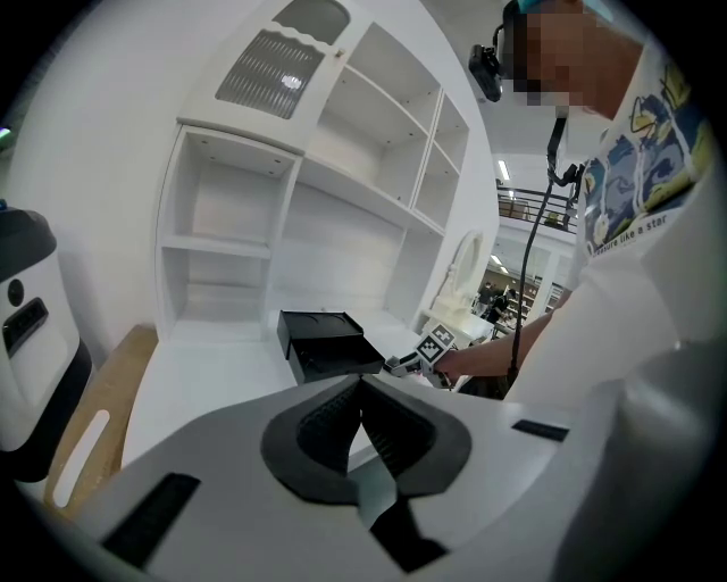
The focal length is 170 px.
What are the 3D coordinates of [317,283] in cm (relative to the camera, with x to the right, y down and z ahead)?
(-18.4, -3.6, 72.5)

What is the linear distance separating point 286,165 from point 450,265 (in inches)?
53.32

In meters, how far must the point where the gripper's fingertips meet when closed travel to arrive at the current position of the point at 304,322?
0.420

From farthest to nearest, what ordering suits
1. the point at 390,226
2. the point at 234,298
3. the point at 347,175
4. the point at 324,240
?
the point at 390,226 > the point at 324,240 > the point at 234,298 > the point at 347,175

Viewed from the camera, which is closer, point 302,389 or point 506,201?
point 302,389

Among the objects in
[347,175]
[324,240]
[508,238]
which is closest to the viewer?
[347,175]

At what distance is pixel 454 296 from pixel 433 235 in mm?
934

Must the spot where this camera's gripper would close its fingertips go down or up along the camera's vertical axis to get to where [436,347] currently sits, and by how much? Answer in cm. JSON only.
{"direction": "down", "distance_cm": 7.8}

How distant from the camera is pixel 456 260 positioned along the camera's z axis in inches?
51.98

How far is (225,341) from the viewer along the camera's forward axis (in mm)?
379

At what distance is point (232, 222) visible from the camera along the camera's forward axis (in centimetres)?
45.4

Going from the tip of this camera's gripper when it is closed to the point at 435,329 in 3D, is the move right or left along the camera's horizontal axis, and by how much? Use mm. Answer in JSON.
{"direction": "right", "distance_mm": 179}

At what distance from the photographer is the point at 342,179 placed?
41.8 centimetres

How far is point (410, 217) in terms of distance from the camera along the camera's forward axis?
23.94 inches

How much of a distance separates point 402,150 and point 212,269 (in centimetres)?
83.0

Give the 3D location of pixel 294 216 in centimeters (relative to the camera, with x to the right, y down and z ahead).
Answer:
(-23.8, -27.6, 57.4)

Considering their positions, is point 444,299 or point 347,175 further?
point 444,299

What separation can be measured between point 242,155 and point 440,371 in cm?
72.6

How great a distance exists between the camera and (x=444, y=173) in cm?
67.3

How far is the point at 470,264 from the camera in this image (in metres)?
1.590

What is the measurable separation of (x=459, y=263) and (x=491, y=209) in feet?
2.984

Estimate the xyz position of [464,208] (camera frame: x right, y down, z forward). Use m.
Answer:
(0.805, -0.647, 1.134)

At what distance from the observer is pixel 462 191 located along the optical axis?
3.412 feet

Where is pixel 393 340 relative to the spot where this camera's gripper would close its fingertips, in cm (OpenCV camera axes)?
(13.2, 15.0, 58.6)

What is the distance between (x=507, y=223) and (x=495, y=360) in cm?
396.2

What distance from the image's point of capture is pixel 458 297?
1.534m

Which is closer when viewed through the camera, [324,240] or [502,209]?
[324,240]
